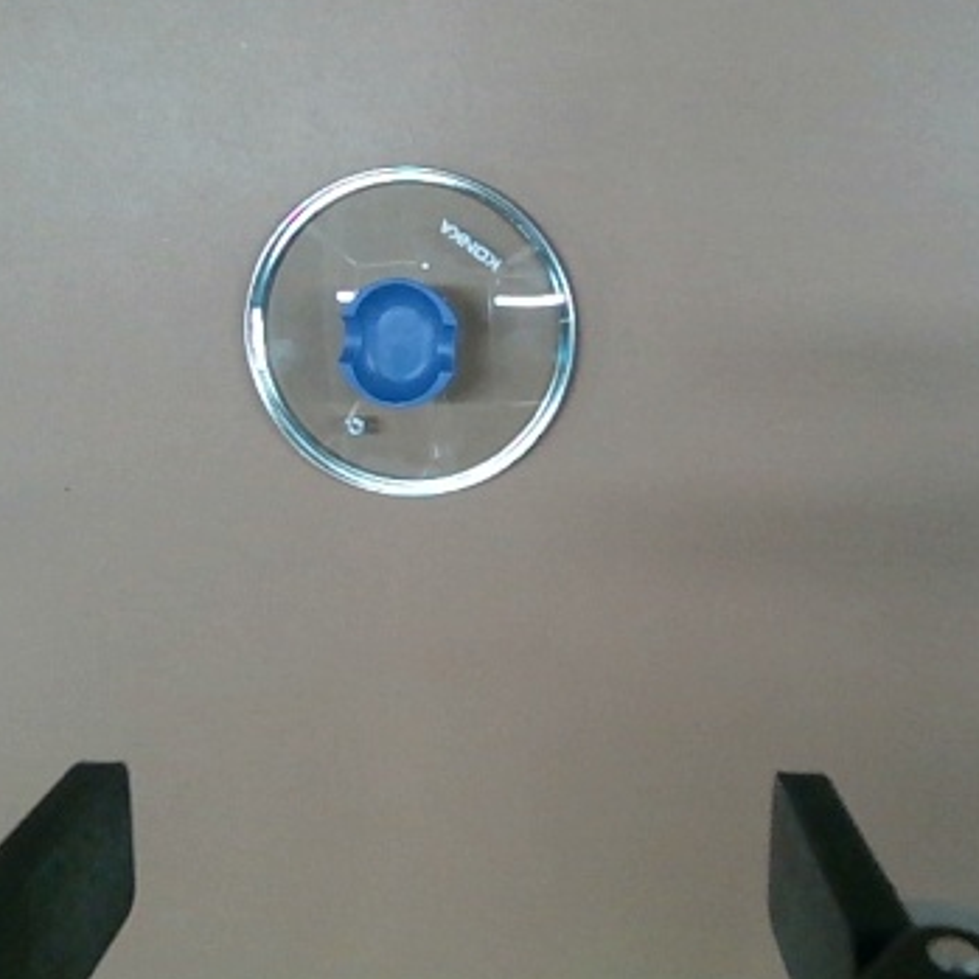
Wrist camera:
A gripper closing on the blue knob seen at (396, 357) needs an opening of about 5 cm.
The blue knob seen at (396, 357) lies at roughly 52 cm from the camera.
